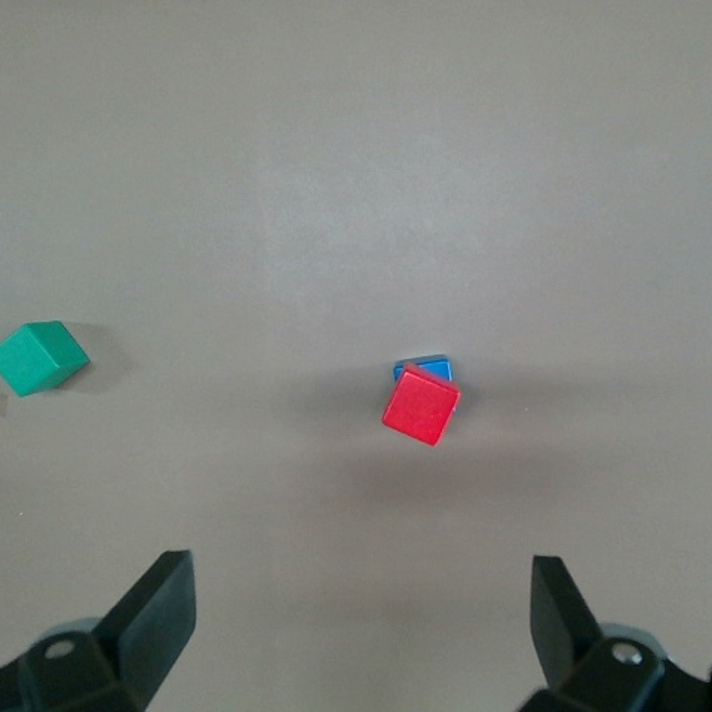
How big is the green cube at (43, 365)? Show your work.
Actual size ≈ 5.9 cm
Endpoints: (18, 331), (58, 384)
Apparent size = √((58 - 18)² + (384 - 331)²) = 66 px
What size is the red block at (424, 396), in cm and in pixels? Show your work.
Actual size ≈ 5.2 cm
Endpoints: (408, 435), (434, 375)
Apparent size = √((434 - 408)² + (435 - 375)²) = 65 px
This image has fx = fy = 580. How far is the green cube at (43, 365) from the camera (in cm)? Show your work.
Distance = focal length · actual size / apparent size = 580 · 5.9 / 66 = 51.8 cm
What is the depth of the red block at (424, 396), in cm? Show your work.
Distance = focal length · actual size / apparent size = 580 · 5.2 / 65 = 46.4 cm
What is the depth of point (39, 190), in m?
0.539
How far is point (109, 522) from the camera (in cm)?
57.9
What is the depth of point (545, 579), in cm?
13.4
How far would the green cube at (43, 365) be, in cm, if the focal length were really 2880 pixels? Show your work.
Distance = focal length · actual size / apparent size = 2880 · 5.9 / 66 = 257.5 cm
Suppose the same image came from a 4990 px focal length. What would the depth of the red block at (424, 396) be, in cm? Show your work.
Distance = focal length · actual size / apparent size = 4990 · 5.2 / 65 = 399.2 cm
